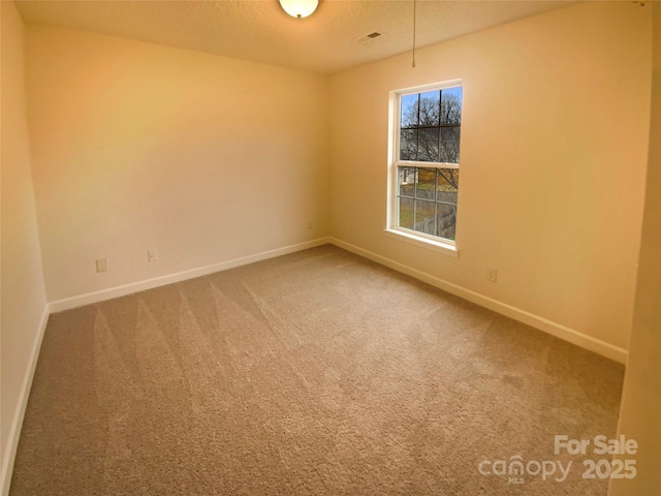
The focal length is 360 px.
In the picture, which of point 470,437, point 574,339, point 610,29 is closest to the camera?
point 470,437

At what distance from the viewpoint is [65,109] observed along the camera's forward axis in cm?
298

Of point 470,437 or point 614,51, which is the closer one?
point 470,437

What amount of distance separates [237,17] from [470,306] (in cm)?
297

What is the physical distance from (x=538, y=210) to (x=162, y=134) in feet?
11.1

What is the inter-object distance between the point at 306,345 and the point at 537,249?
1.90 m

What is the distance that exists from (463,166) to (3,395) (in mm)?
3392

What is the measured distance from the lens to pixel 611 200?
7.65 feet

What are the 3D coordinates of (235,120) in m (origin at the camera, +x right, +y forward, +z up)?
(-1.03, 3.96, 1.40)

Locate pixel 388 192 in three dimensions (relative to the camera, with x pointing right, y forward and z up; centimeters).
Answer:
(66, 408, 62)

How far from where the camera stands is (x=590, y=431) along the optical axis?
5.92 ft

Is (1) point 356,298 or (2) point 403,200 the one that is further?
(2) point 403,200

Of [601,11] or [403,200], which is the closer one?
[601,11]

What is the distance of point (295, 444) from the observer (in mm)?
1733

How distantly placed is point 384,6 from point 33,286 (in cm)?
315

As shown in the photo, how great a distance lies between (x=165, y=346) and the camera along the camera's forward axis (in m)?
2.61

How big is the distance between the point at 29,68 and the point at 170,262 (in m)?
1.95

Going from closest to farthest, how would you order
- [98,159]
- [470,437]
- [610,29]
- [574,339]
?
[470,437], [610,29], [574,339], [98,159]

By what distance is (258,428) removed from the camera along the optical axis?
184 cm

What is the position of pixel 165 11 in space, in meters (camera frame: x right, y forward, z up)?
(-1.16, 2.55, 1.66)

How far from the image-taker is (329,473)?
1.58 meters

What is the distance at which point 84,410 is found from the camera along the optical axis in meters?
1.97

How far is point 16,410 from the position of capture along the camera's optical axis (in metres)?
1.81
